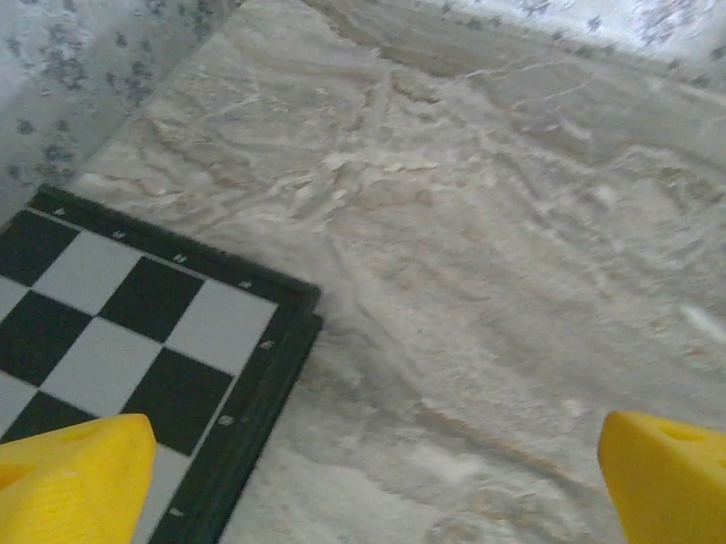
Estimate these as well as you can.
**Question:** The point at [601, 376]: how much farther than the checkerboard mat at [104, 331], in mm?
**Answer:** 44

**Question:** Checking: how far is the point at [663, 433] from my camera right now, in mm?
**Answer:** 77

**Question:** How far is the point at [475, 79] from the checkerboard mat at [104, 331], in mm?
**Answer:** 352

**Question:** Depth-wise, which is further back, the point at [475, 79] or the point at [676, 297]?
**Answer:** point at [475, 79]

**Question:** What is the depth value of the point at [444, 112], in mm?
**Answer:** 373

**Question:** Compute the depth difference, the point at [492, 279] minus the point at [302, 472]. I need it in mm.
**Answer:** 64

